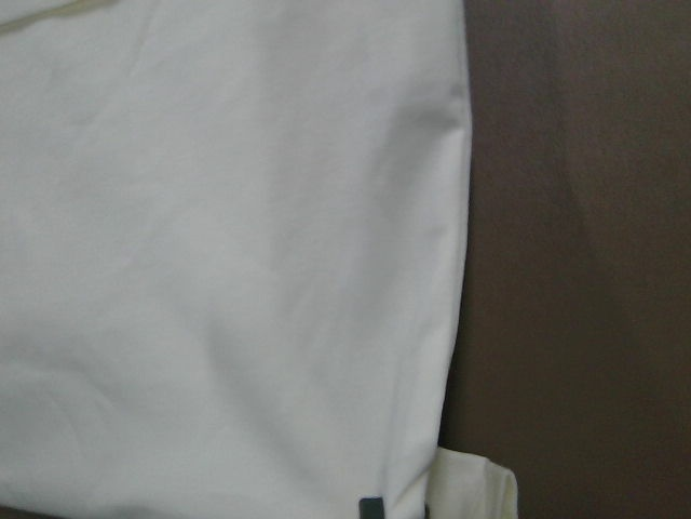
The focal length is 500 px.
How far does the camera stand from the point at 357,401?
19.5 cm

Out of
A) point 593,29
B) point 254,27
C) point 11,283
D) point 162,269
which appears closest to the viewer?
point 593,29

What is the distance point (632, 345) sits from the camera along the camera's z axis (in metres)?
0.168

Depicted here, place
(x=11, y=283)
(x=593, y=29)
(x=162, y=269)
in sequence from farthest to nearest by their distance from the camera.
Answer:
(x=11, y=283)
(x=162, y=269)
(x=593, y=29)

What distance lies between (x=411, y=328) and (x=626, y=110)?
104mm

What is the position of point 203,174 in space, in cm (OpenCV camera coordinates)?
(-6.2, -3.6, 21.7)

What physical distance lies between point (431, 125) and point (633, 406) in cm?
12.0

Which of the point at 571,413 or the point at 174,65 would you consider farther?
the point at 174,65

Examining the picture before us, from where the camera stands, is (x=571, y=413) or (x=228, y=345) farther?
(x=228, y=345)

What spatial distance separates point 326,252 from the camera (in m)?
0.200

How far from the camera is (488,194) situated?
18.0 cm

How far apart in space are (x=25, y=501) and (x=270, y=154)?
0.206 metres

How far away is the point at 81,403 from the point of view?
23.9 centimetres

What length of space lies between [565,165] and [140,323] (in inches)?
7.42

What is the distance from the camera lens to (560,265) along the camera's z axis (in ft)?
0.571

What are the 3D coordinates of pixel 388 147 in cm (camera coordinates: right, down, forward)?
(1.6, -4.2, 19.0)

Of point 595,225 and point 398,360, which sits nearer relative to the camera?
point 595,225

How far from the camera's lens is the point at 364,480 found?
0.620ft

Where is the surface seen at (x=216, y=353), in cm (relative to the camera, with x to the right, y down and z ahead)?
(-5.6, 4.1, 21.3)

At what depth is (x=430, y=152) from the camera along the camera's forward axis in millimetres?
186

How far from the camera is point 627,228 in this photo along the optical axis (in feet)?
0.547

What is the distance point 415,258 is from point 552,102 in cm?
7.2

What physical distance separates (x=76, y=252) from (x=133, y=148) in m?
0.059
